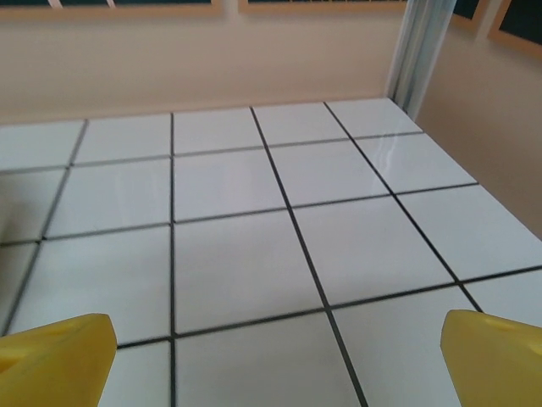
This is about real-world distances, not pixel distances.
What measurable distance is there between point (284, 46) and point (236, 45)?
0.06 meters

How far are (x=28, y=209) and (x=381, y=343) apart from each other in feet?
0.97

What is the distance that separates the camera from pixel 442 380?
189 mm

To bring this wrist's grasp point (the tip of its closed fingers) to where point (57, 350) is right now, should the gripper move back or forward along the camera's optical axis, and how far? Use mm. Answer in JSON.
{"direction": "back", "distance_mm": 22}

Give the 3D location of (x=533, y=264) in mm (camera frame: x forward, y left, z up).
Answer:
(253, -201, -44)

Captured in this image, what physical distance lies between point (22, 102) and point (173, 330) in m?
0.38

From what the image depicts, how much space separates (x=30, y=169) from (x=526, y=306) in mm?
434

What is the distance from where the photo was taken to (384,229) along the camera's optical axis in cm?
27.7

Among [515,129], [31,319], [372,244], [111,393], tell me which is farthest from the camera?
[515,129]

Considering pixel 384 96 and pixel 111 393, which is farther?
pixel 384 96

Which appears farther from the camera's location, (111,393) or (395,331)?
(395,331)

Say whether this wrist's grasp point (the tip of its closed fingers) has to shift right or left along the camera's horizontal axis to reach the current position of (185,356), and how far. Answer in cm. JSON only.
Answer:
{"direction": "left", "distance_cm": 5.2}

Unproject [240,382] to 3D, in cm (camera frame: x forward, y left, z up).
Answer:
(18.5, 1.7, -9.8)

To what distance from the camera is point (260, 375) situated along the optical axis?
0.19 meters

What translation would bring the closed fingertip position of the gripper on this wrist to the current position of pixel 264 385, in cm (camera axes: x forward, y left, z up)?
(9.1, 0.5, -6.4)

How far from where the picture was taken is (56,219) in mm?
275

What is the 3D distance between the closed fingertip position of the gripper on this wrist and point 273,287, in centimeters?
14.0

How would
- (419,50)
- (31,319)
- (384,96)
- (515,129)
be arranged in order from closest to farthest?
(31,319), (515,129), (419,50), (384,96)

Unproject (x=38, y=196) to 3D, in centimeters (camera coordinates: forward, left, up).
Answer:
(29.6, 20.7, 1.0)

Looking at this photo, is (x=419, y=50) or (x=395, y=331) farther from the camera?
(x=419, y=50)

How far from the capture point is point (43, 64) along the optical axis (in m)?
0.39

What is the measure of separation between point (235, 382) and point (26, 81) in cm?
42.0

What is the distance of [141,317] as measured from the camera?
212mm

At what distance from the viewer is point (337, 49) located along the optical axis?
1.474 ft

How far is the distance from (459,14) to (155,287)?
0.45m

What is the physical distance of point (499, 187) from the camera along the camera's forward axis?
14.16 inches

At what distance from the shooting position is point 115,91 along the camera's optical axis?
0.42 metres
